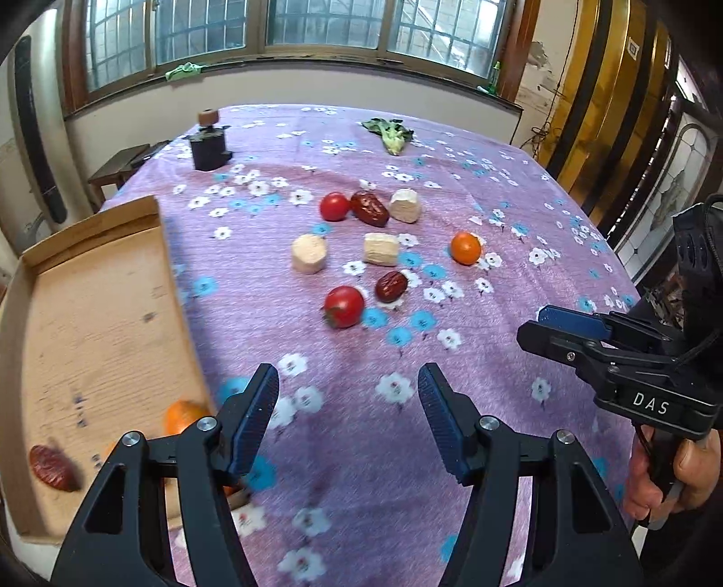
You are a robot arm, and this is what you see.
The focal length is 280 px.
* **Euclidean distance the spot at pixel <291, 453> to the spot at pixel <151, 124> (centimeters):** 175
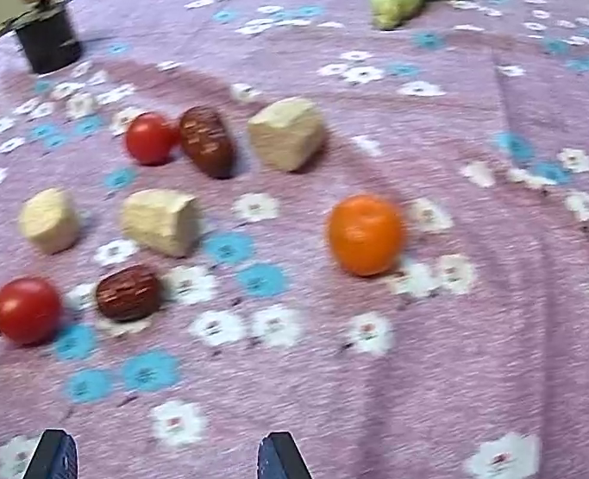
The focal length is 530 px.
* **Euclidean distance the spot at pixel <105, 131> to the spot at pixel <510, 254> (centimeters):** 26
